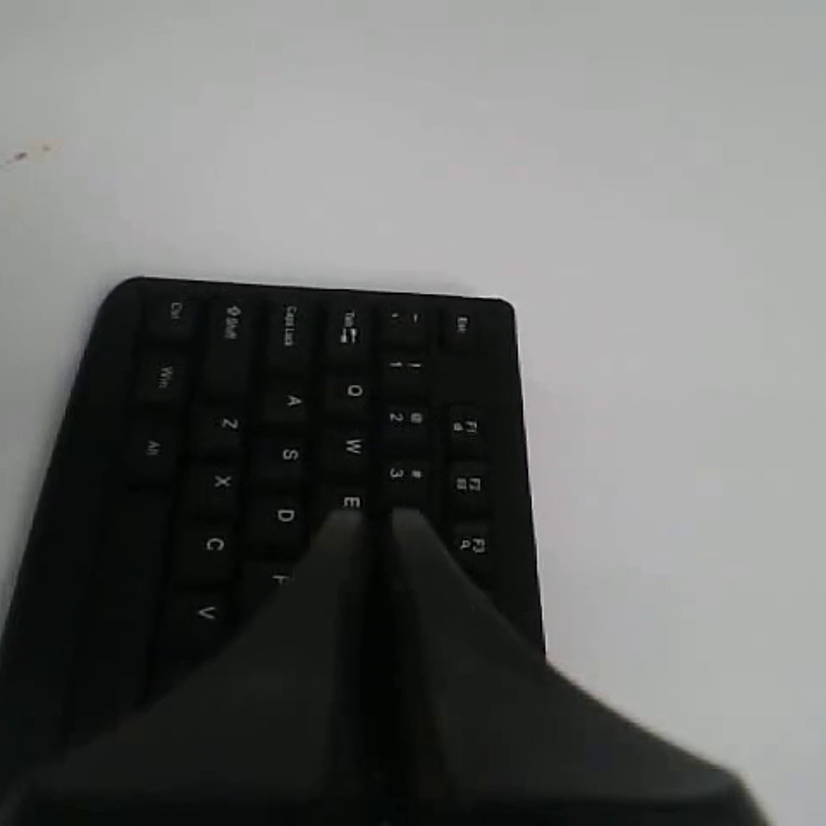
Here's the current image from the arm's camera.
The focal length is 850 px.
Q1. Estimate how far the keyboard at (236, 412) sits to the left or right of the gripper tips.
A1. 0.039 m left

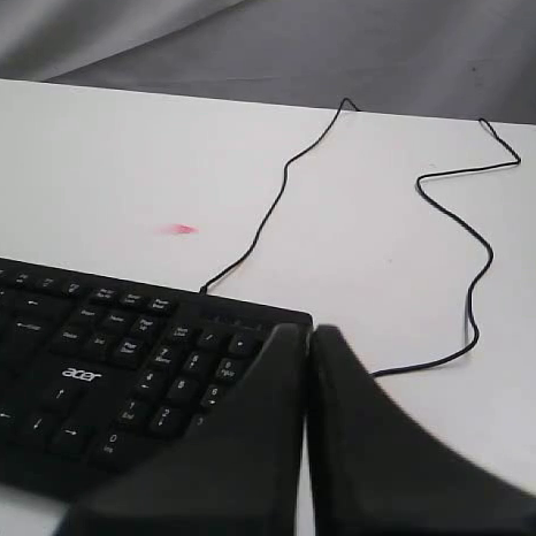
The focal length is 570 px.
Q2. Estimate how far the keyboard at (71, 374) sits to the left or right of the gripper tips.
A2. 0.125 m left

